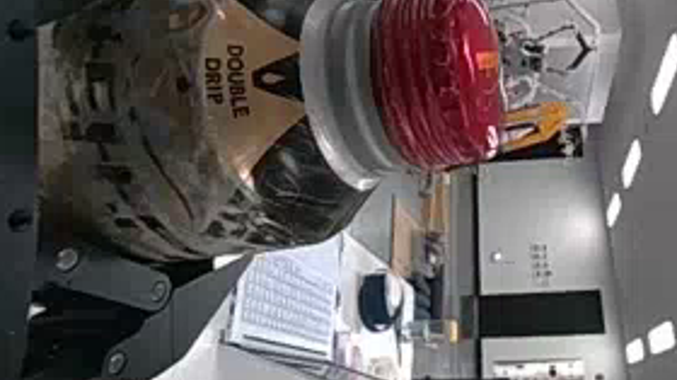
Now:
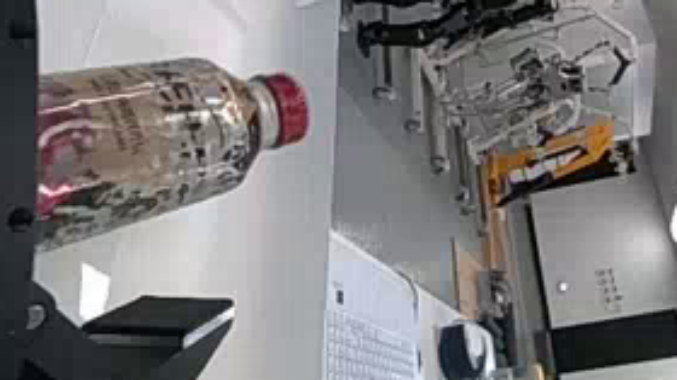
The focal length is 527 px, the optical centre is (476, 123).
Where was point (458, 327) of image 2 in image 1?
[380, 276]
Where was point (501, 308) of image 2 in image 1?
[433, 268]
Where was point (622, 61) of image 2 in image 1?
[584, 47]
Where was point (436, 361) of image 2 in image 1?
[354, 304]
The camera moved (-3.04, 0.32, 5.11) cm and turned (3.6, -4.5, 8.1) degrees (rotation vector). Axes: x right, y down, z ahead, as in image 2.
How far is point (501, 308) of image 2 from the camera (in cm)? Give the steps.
Match in image 1: (433, 268)
Lens distortion: small
Without the rotation = (433, 268) rotated by (-3.6, 4.5, -8.1) degrees = (497, 306)
Shift in x = 497 - 501 = -4 px, too small to triangulate
Depth by eye ≈ 443.4 cm
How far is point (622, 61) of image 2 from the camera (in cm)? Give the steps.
Match in image 1: (584, 47)
Lens distortion: small
Without the rotation = (584, 47) rotated by (-3.6, 4.5, -8.1) degrees = (617, 62)
Shift in x = 617 - 622 = -5 px, too small to triangulate
Depth by eye ≈ 406.1 cm
